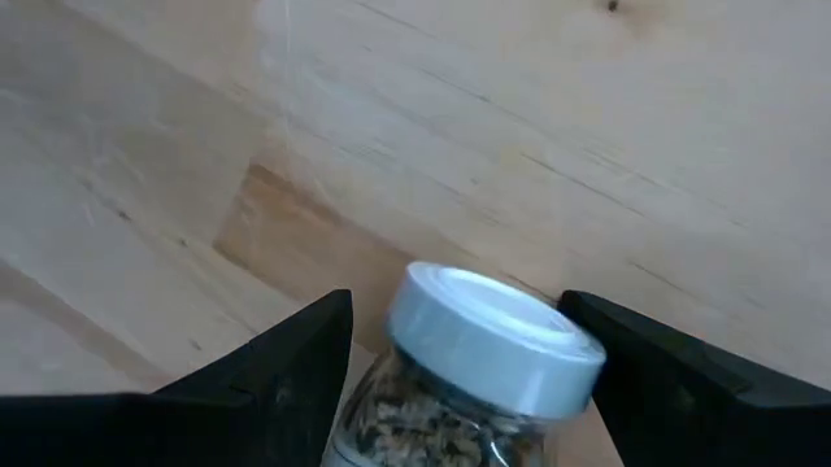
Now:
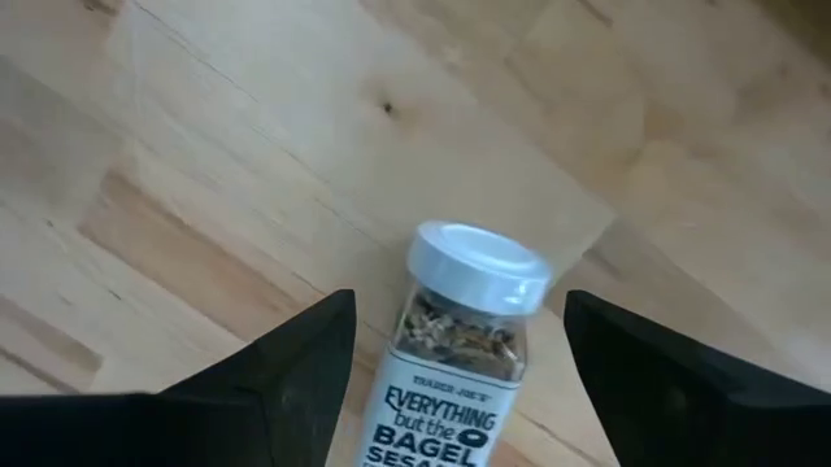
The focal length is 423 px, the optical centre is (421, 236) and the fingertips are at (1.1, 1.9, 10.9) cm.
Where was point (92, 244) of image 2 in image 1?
[227, 262]
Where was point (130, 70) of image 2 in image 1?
[280, 35]
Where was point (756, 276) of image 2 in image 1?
out of view
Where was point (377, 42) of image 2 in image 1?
out of view
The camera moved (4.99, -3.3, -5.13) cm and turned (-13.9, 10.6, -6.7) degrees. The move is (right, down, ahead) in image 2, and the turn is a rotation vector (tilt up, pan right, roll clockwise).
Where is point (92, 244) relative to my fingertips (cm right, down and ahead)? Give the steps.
Match in image 1: (227, 262)
Lens distortion: small
With the camera's turn undone = (227, 262) rotated by (13.9, -10.6, 6.7) degrees = (120, 124)
Disparity in y = 124 − 244 = -120 px
Pixels from centre = 124 − 236 = -112 px
Depth = (focal length × move down − pixels from centre × move ahead) ÷ disparity = (423 × (-3.3) − (-112) × (-5.13)) ÷ (-120) = (-1395.9 − 574.56) ÷ (-120) = -1970.46 ÷ (-120) = 16.4 cm
Right of the camera ≈ -12.9 cm
Down from the camera ≈ 0.3 cm
From the fingertips = (right, down, depth) − fingertips = (-12.9, 0.3, 16.4) − (1.1, 1.9, 10.9) = (-14.0, -1.6, 5.5) cm
Would the fingertips close on that exact spot? no
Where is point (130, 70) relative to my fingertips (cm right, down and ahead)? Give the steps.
Match in image 1: (280, 35)
Lens distortion: small
With the camera's turn undone = (280, 35) rotated by (13.9, -10.6, 6.7) degrees = (189, -164)
Disparity in y = -164 − 70 = -234 px
Pixels from centre = -164 − 236 = -400 px
Depth = (focal length × move down − pixels from centre × move ahead) ÷ disparity = (423 × (-3.3) − (-400) × (-5.13)) ÷ (-234) = (-1395.9 − 2052) ÷ (-234) = -3447.9 ÷ (-234) = 14.7 cm
Right of the camera ≈ -10.3 cm
Down from the camera ≈ -5.8 cm
From the fingertips = (right, down, depth) − fingertips = (-10.3, -5.8, 14.7) − (1.1, 1.9, 10.9) = (-11.4, -7.7, 3.8) cm
Would the fingertips close on that exact spot? no
